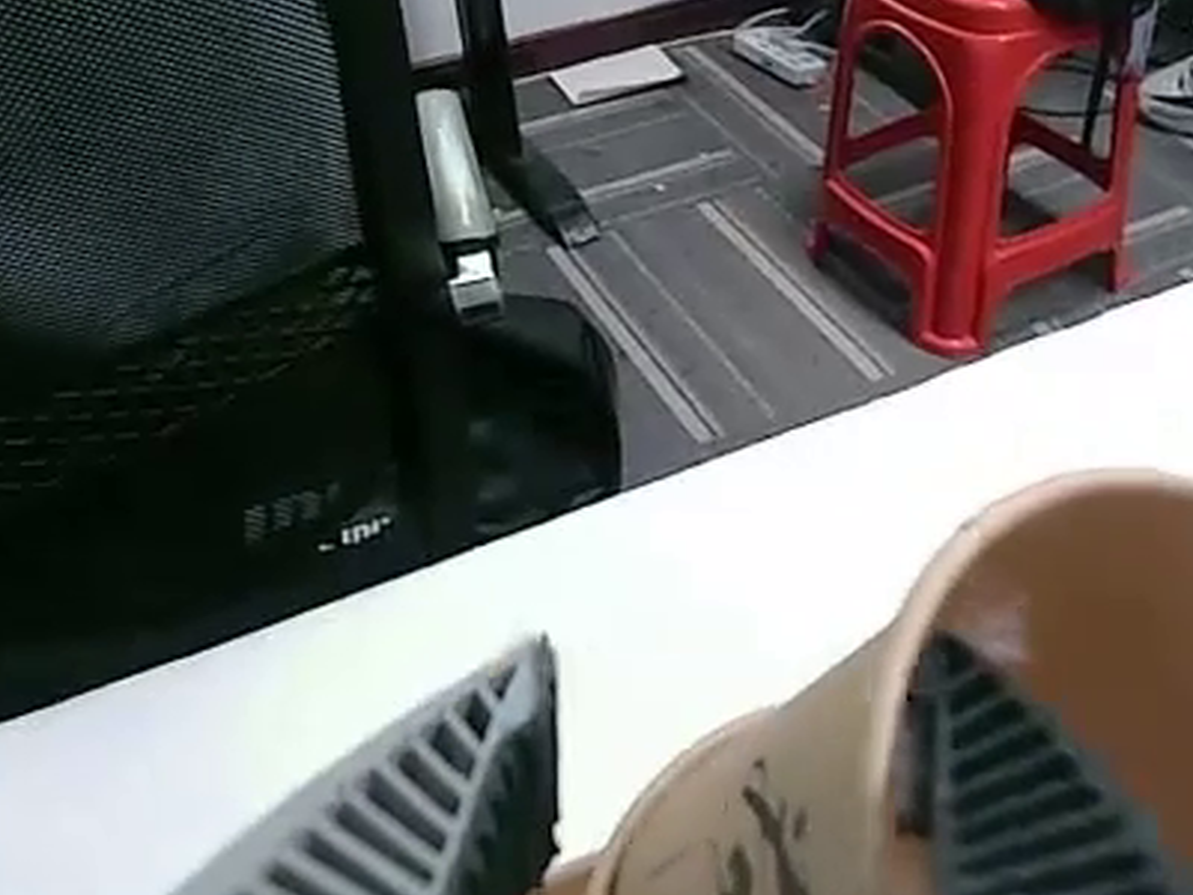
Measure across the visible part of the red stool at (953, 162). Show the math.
Physical size: about 41.8 cm
Opposite edges: (827, 144), (1128, 188)
Size in pixels = sqrt((1128 - 827)^2 + (188 - 144)^2) = 304 px
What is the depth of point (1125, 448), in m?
0.50
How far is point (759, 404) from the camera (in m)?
1.74
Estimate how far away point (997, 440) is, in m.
0.51
